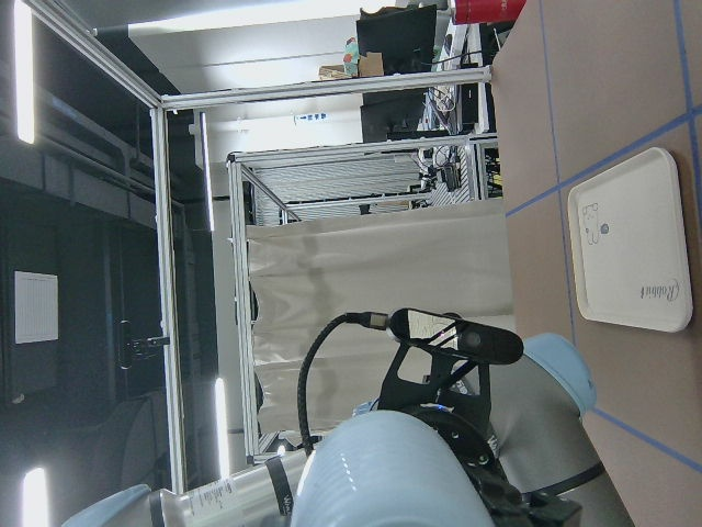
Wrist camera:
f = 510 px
[request] For this image, determine the depth of the spot at pixel (166,335).
[reply] approx. 4.4 feet
[request] What's the z-distance of the spot at pixel (402,405) from the camera?
[reply] approx. 1.2 feet
[request] Does the spot at pixel (493,311) lie beyond 10 feet of the camera? Yes or no?
[reply] no
[request] What distance separates the spot at pixel (163,141) from the camera?
[reply] approx. 4.6 feet
[request] How far do you reckon the spot at pixel (493,311) is from the spot at pixel (510,190)?
[reply] approx. 2.5 feet
[request] Checking: how far is the spot at pixel (402,405) from the spot at pixel (667,223)?
[reply] approx. 1.5 feet
[request] Camera distance of the spot at pixel (592,64)?
[reply] approx. 2.5 feet
[request] Report the point-to-point distance between the spot at pixel (166,335) and the spot at pixel (592,64).
[reply] approx. 3.8 feet
